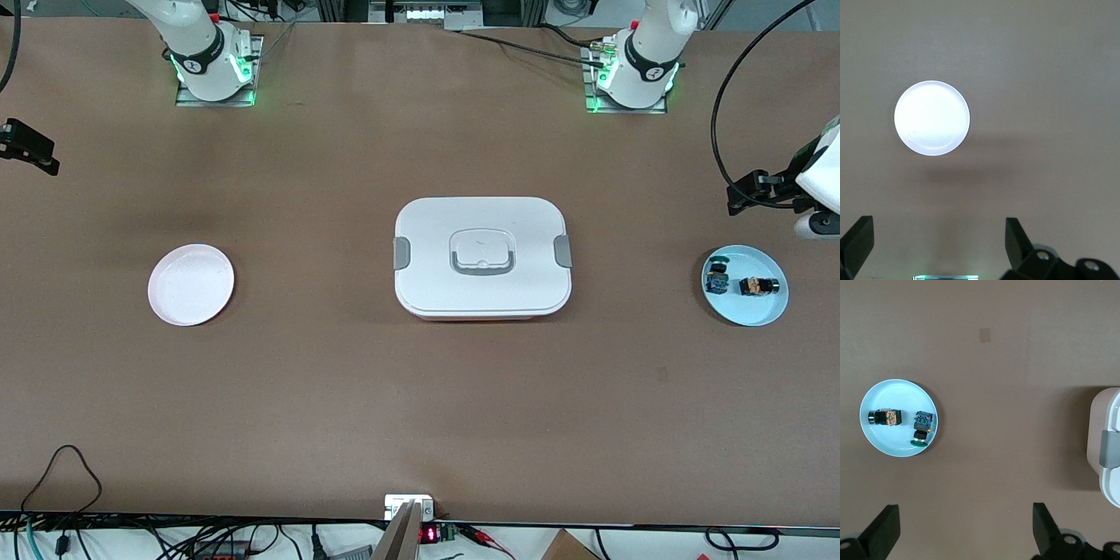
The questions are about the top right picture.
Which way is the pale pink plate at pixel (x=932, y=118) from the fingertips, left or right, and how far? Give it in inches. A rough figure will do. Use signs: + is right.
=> -2
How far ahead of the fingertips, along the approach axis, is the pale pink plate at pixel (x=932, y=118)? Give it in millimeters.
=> 411
